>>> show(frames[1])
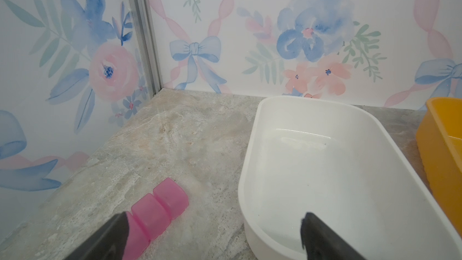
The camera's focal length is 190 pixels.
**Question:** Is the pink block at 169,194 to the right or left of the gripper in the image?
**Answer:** left

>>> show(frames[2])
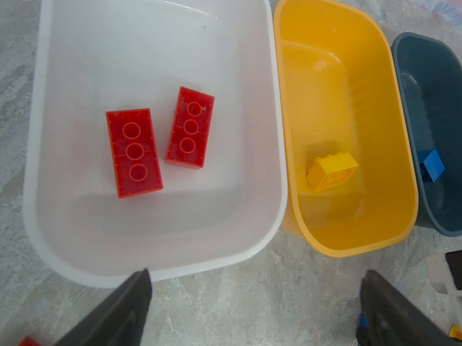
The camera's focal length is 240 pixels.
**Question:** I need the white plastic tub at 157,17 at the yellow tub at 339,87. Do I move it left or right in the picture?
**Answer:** right

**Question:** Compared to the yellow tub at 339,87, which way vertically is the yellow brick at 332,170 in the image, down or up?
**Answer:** down

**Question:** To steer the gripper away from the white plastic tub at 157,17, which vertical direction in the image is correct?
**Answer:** down

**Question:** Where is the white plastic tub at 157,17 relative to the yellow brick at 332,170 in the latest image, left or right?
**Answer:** left

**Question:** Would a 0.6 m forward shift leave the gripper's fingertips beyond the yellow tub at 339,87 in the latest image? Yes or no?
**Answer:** yes

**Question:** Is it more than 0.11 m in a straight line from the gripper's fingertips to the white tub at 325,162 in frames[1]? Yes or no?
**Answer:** yes

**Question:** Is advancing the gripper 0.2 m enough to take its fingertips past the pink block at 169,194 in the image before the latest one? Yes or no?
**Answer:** yes

